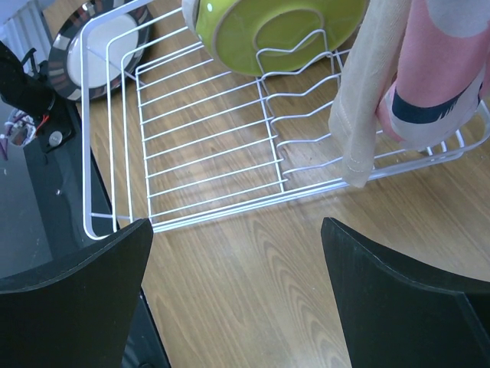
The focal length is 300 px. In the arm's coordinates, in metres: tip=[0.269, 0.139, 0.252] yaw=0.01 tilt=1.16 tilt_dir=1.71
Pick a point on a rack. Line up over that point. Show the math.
Rack: pixel (217, 143)
Going straight down, the gripper lands at: (297, 251)
Offset right in the image ≈ -0.107 m
Offset up in the image ≈ 0.155 m
Image right, in the arm's axes = (cos(yaw), sin(yaw)) = (cos(0.01), sin(0.01)) = (1.000, 0.010)
Image up, in the arm's axes = (-sin(yaw), cos(yaw)) = (-0.010, 1.000)
Move = offset right × image right + offset up × image up = -0.107 × (1.000, 0.010) + 0.155 × (-0.010, 1.000) = (-0.109, 0.154) m
New position = tip + move = (0.269, 0.139) + (-0.109, 0.154) = (0.160, 0.293) m
Distance to move = √((-0.109)² + 0.154²) = 0.189 m
Lined up already (within 0.02 m)? 0.189 ≥ 0.02, so no
